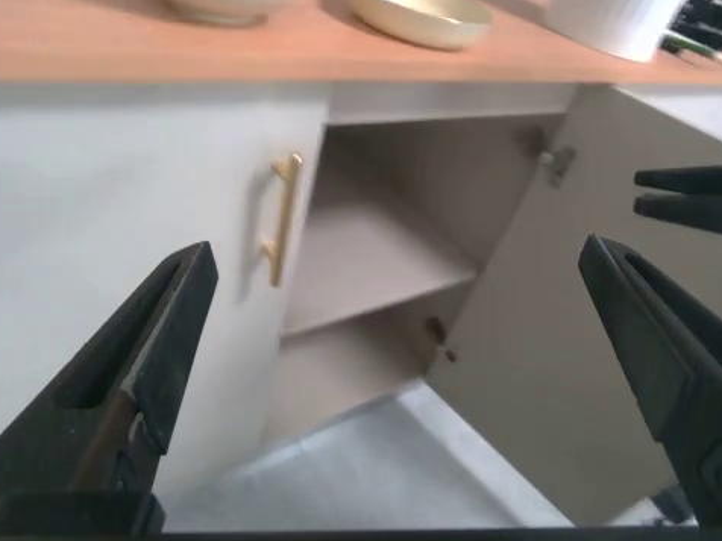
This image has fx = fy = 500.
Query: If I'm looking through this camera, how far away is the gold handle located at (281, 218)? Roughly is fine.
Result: 43 centimeters
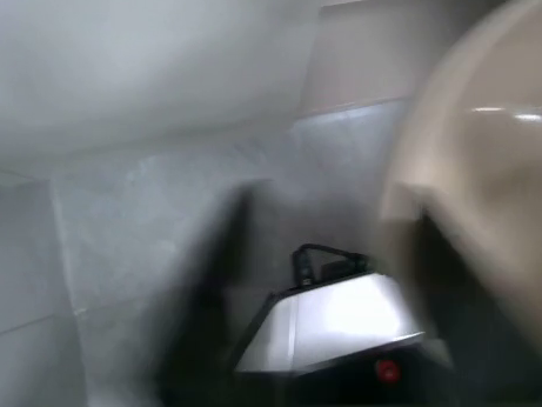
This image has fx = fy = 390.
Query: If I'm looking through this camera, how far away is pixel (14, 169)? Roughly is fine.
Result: 52 centimeters
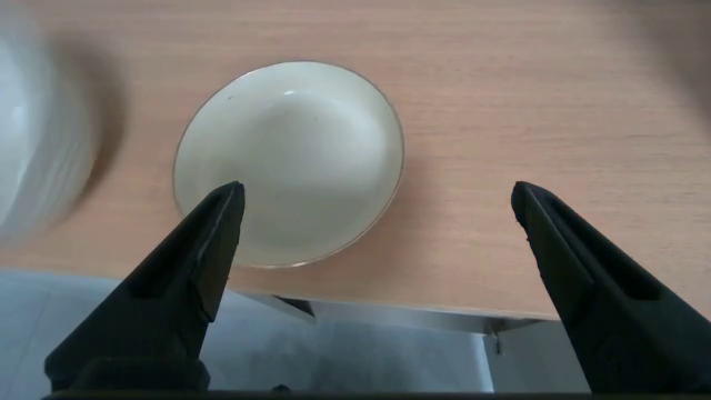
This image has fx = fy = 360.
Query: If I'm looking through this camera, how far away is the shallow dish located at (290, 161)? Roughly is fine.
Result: 26 centimeters
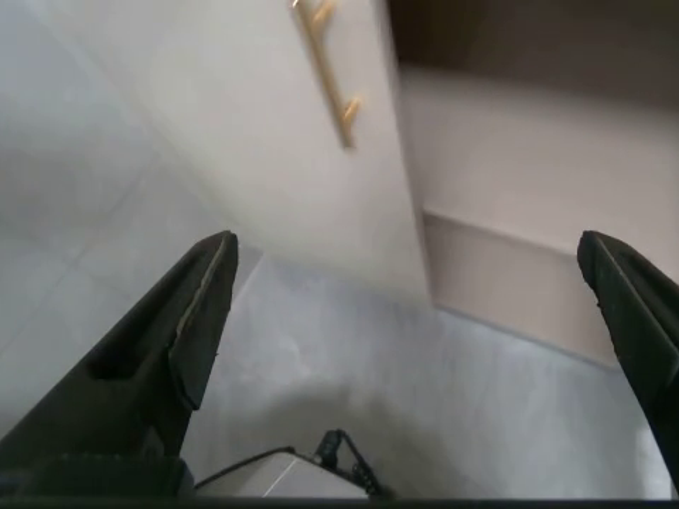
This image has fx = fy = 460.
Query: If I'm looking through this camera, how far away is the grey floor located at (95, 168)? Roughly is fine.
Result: 65 centimeters
